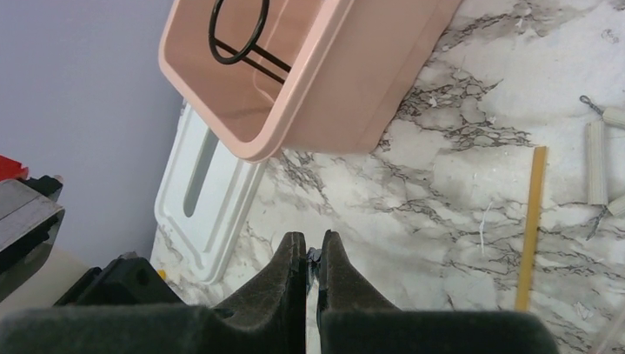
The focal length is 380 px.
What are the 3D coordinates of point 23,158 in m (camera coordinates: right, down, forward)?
(-0.416, -0.026, 0.560)

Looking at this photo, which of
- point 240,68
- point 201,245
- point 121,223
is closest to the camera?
point 240,68

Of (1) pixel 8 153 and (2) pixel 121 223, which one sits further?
(2) pixel 121 223

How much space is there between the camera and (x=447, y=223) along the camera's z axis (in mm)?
305

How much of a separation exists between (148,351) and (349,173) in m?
0.355

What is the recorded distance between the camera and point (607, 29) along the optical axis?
0.244 meters

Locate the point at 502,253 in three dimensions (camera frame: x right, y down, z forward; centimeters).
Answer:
(14.2, 5.7, 27.2)

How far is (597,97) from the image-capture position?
0.243m

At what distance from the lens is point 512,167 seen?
275mm

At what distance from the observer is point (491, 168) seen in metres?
0.285

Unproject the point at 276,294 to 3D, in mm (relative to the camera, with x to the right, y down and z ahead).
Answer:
(-8, 26, 83)

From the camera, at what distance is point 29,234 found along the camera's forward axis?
5.78 inches

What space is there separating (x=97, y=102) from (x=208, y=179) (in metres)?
0.239

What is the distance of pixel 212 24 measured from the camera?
0.349 meters

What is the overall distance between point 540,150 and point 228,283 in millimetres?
401

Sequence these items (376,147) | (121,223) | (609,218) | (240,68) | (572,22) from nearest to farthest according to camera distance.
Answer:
1. (609,218)
2. (572,22)
3. (376,147)
4. (240,68)
5. (121,223)

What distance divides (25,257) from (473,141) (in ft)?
0.953

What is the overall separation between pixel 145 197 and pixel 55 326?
71.4cm

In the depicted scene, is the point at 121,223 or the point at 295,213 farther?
the point at 121,223

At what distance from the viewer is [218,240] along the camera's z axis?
0.505m

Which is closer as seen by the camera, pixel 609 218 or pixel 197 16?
pixel 609 218

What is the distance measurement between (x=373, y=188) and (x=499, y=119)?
4.97 inches

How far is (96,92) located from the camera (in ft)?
1.984
